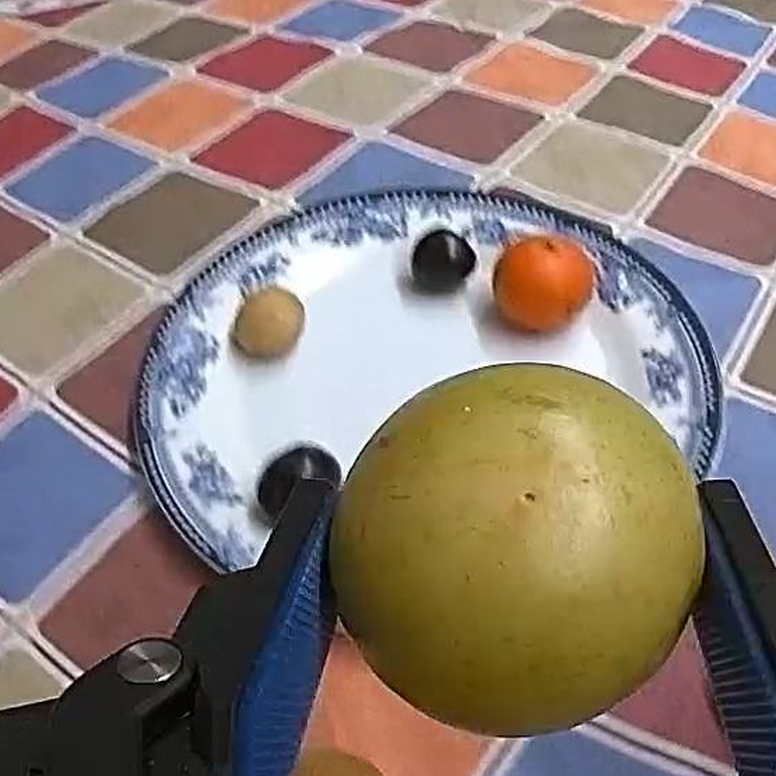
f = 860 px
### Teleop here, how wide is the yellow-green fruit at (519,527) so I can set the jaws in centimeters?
Approx. 4.5 centimeters

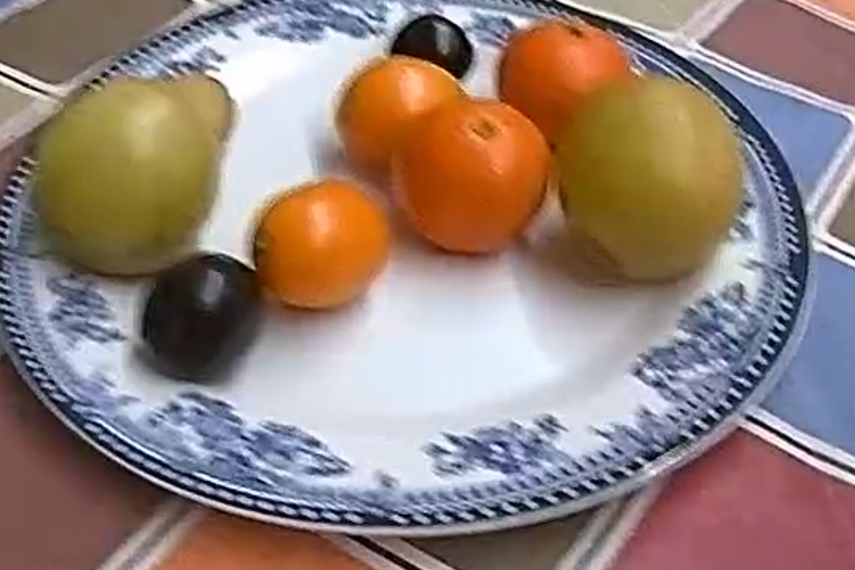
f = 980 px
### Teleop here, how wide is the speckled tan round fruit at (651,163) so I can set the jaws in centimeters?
Approx. 4.6 centimeters

